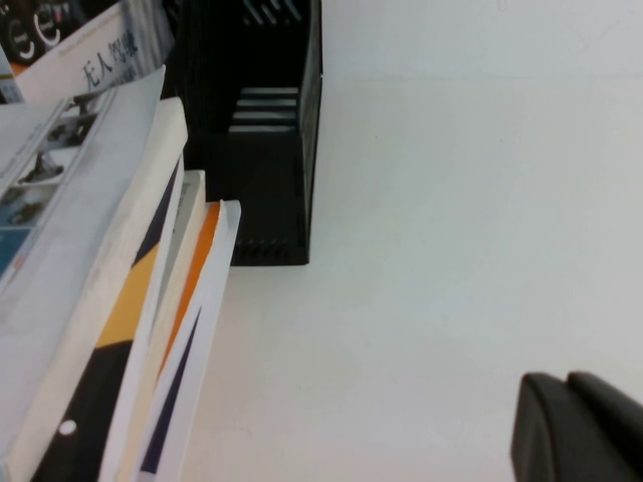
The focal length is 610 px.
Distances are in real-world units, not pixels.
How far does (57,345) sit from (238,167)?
0.17m

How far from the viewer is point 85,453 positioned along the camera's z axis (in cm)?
17.3

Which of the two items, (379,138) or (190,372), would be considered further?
(379,138)

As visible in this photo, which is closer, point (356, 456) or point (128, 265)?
point (128, 265)

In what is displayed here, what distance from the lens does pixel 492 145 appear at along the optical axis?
47.8 centimetres

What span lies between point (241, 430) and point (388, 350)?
0.285ft

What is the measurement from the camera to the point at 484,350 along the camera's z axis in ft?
1.05

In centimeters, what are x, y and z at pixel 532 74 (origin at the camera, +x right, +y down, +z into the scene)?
(19.5, -16.5, 56.4)

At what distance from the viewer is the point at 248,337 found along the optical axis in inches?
13.07

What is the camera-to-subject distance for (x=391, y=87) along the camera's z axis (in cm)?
55.7

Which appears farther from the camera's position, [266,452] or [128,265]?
[266,452]

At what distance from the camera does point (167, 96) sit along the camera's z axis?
35.7cm

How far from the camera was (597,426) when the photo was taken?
0.09 m

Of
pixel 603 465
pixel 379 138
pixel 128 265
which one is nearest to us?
pixel 603 465

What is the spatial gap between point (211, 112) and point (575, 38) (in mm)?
328

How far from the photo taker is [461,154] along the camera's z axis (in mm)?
469

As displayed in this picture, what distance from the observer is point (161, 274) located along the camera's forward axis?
0.24 metres

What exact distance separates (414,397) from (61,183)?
0.613ft

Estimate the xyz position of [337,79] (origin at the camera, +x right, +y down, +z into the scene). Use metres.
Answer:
(0.016, -0.163, 0.571)

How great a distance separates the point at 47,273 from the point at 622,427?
177mm

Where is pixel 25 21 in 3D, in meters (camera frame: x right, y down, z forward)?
(-0.159, -0.126, 0.332)

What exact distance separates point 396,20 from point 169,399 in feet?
1.35

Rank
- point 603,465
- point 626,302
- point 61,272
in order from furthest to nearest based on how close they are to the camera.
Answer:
point 626,302 → point 61,272 → point 603,465
